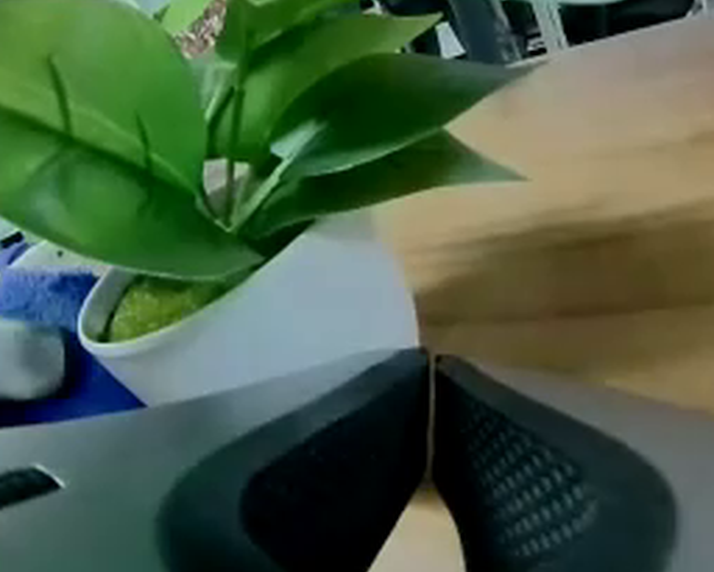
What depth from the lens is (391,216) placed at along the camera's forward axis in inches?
10.60

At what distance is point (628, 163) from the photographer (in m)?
0.185

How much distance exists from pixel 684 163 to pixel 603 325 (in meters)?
0.106

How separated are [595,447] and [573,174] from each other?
178 millimetres

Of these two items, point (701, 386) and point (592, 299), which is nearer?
point (701, 386)

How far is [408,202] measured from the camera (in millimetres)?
273

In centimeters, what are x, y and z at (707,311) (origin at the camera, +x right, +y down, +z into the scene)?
(11.3, 1.6, 11.4)

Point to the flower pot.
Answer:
[288,311]

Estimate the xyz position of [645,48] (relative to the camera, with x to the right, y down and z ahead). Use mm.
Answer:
(249, -194, 268)

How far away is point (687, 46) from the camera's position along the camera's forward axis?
23.7cm

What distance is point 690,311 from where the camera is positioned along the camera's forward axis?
118 millimetres

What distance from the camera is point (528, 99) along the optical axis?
30.8 centimetres

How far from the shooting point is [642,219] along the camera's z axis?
0.513 feet

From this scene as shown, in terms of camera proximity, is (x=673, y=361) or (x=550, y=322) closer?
(x=673, y=361)

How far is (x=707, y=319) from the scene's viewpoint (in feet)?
0.368

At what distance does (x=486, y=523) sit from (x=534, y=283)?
0.099 metres

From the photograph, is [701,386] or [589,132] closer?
[701,386]

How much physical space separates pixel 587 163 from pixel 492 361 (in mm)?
133
